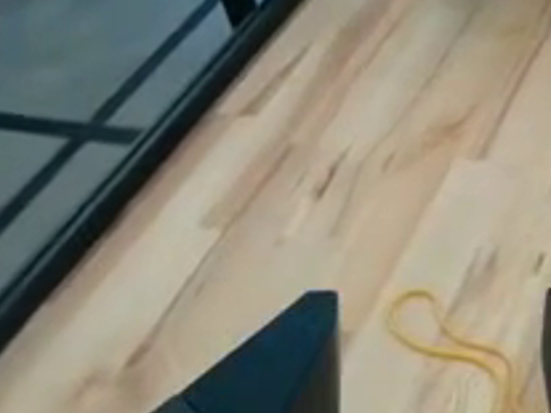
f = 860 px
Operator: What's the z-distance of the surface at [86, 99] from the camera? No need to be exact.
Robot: Maybe 264 centimetres.
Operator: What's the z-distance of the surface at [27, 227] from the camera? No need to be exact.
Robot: Maybe 224 centimetres.
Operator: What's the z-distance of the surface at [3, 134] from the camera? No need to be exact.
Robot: Maybe 265 centimetres.
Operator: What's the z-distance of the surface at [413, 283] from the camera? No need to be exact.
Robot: Maybe 49 centimetres.
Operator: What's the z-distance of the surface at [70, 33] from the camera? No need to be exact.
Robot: Maybe 305 centimetres.
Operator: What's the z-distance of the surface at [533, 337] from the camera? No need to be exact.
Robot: Maybe 43 centimetres.
